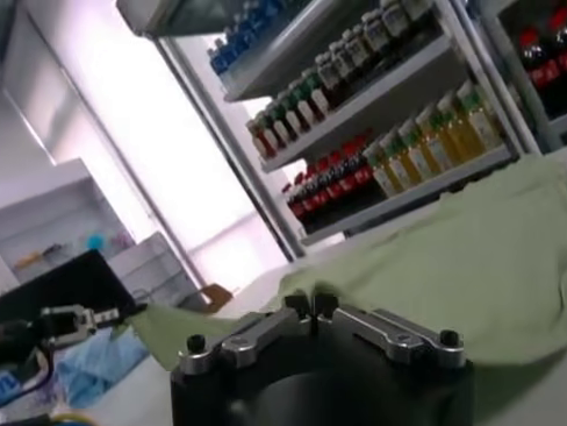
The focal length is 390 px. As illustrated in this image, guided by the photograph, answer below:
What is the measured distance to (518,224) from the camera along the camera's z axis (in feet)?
1.35

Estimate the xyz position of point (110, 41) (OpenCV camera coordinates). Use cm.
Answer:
(-124.7, -123.9, 284.5)

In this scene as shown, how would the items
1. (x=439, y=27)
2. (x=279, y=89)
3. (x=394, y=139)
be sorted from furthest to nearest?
(x=279, y=89)
(x=394, y=139)
(x=439, y=27)

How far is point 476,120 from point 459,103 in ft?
0.28

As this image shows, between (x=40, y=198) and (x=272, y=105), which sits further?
(x=40, y=198)

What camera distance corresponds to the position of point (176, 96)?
2696mm

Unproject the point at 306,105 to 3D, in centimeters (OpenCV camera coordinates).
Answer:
(8.6, -40.0, 143.9)

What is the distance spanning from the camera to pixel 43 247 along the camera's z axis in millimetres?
3233

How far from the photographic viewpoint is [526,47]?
3.172ft

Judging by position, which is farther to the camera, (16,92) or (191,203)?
(16,92)

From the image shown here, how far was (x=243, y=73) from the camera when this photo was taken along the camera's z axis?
5.301ft

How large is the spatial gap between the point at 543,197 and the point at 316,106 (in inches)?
42.81

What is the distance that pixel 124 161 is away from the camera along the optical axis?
334.5 cm

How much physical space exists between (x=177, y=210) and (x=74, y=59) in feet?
4.76

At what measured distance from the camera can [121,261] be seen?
11.061 feet

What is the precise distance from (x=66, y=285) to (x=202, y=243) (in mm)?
1538

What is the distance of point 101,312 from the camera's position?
1.587 feet

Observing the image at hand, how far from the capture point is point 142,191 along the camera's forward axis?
337.3 centimetres

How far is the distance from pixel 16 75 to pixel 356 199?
3.79 metres

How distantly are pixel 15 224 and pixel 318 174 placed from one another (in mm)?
2857

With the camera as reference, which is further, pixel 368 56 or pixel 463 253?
pixel 368 56

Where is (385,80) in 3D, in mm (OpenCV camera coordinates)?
(321, -414, 1202)

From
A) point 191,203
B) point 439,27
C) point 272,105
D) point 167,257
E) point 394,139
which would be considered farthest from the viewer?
point 167,257
